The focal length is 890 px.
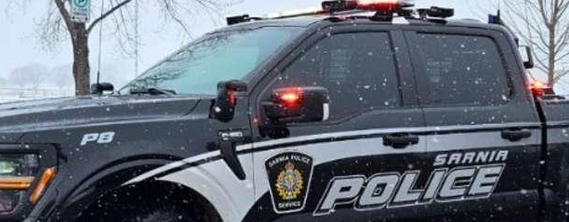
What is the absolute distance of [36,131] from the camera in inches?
161

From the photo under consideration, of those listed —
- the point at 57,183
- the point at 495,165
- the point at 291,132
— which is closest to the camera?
the point at 57,183

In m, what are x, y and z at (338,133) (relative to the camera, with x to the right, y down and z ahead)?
(0.30, 0.12, 4.95)

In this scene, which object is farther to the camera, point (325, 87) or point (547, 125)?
point (547, 125)

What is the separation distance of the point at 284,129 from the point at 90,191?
113 centimetres

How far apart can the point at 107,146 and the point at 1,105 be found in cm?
97

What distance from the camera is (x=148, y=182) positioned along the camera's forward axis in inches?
172

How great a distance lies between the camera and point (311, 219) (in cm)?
489

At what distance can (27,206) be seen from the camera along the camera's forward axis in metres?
4.02

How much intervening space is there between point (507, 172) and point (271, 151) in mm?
1823

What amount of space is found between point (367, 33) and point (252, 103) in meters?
1.03

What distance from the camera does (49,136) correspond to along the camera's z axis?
409cm

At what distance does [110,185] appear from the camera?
421 centimetres

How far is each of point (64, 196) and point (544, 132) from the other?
334cm

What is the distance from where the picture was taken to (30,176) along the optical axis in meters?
4.04

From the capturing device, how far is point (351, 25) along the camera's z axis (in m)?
5.33

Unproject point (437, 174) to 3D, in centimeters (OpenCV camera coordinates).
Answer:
(92, 38, 536)

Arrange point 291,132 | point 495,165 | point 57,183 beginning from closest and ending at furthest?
point 57,183
point 291,132
point 495,165

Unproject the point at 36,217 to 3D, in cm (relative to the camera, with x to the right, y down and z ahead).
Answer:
(-113, 49, 401)

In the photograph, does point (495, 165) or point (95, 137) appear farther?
point (495, 165)

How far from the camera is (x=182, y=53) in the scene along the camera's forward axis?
235 inches

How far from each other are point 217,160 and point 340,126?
819 mm

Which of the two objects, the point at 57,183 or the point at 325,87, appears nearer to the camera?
the point at 57,183
